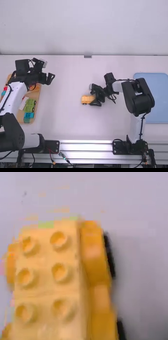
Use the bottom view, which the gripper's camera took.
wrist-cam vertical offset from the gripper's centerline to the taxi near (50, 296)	up 2.2 cm
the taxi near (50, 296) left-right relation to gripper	left
